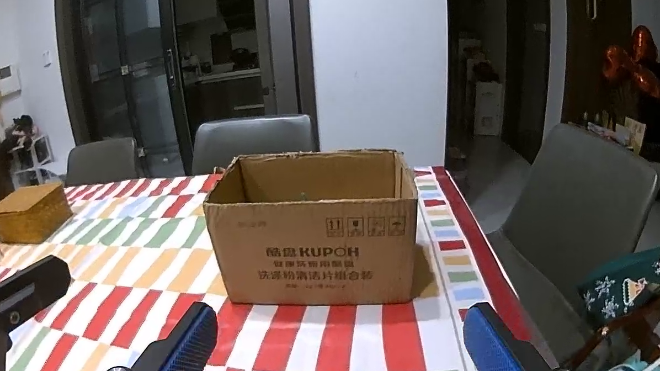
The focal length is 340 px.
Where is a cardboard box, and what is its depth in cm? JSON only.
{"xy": [300, 227], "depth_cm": 35.3}
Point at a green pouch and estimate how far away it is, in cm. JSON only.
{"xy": [628, 282], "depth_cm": 41.7}
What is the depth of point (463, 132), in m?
3.49
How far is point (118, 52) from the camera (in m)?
1.49
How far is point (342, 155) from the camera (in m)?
0.47
